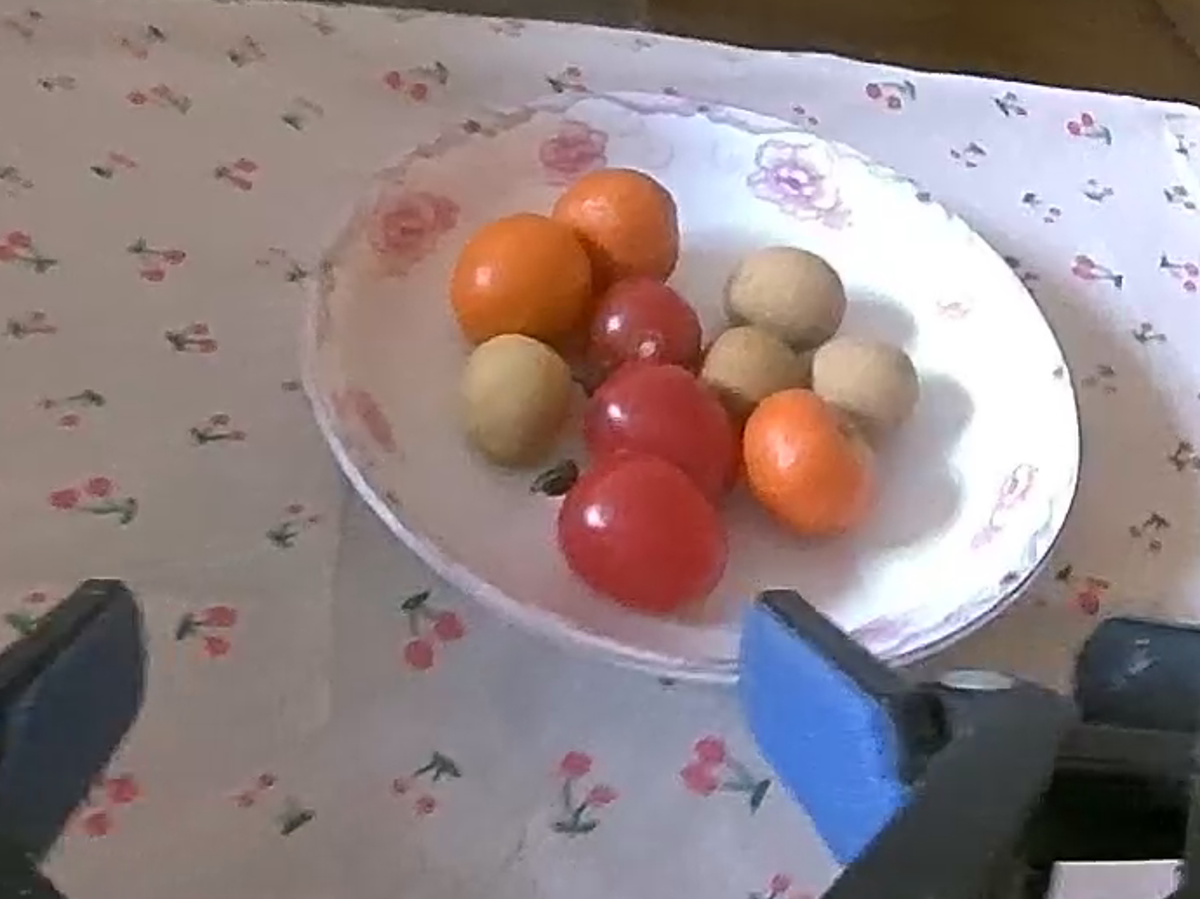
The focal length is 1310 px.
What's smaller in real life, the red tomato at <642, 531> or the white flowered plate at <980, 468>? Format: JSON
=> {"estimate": "red tomato"}
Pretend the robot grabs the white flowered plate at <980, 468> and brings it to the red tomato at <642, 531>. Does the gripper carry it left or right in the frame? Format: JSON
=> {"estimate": "left"}
